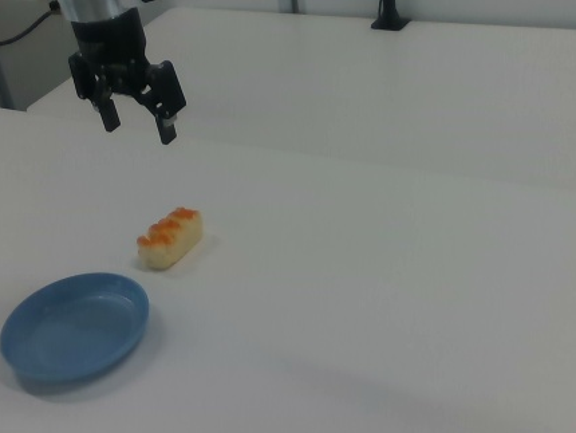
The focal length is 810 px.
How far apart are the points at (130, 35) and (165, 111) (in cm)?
9.4
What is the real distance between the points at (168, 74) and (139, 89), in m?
0.045
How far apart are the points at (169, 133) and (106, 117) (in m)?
0.099
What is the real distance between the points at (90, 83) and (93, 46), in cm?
12.2
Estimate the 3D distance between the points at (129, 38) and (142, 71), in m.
0.042
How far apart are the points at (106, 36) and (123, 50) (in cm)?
2.5
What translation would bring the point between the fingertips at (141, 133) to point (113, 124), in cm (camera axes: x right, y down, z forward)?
-3.8, -1.3, 1.8
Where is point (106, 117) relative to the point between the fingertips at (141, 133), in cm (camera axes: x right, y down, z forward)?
-4.4, -2.0, 0.6
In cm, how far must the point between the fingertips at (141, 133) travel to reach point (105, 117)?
5.0
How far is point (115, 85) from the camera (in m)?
0.952
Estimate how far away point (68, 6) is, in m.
0.863
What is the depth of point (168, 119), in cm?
95.0
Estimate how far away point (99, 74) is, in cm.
94.3
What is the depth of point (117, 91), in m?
0.958
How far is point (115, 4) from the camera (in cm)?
86.4
